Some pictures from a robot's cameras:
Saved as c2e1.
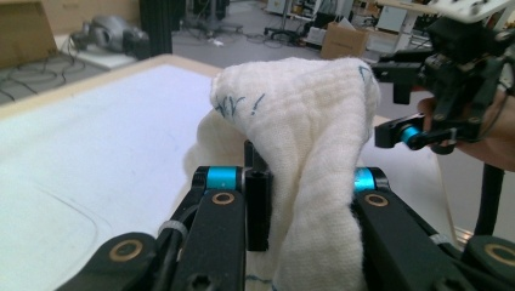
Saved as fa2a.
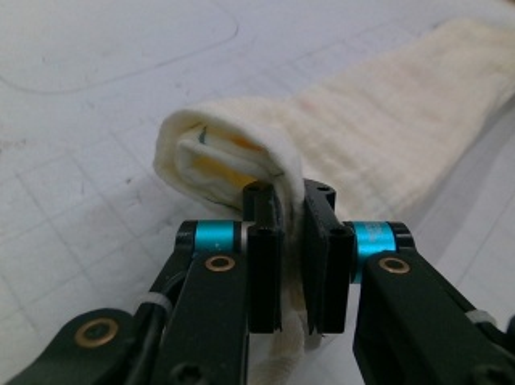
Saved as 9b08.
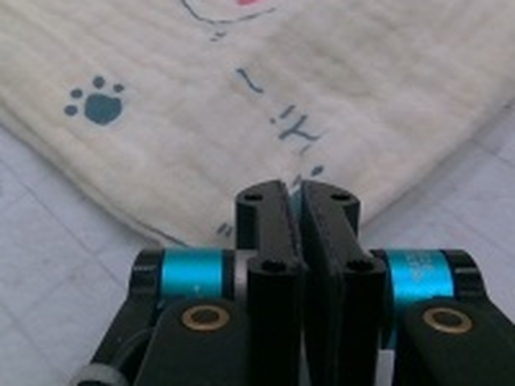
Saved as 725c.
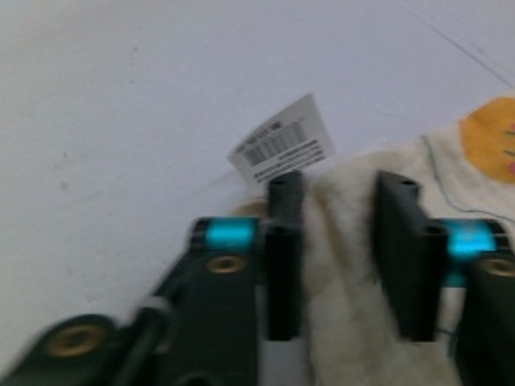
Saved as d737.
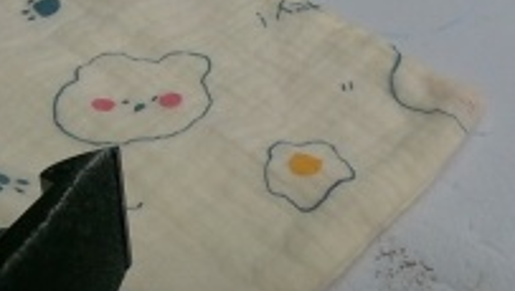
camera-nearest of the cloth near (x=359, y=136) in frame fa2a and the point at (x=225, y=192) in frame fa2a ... the point at (x=225, y=192) in frame fa2a
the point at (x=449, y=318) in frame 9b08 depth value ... 7.2 cm
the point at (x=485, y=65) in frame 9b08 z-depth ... 14.4 cm
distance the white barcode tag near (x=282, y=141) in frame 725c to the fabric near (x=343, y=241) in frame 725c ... 3.0 cm
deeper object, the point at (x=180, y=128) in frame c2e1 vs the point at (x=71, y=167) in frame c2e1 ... the point at (x=180, y=128) in frame c2e1
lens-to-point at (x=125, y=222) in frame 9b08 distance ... 12.2 cm
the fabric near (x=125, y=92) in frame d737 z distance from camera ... 20.2 cm
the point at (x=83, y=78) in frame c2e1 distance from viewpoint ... 182.4 cm
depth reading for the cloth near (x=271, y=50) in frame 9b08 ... 14.8 cm
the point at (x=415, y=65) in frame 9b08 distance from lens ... 14.4 cm
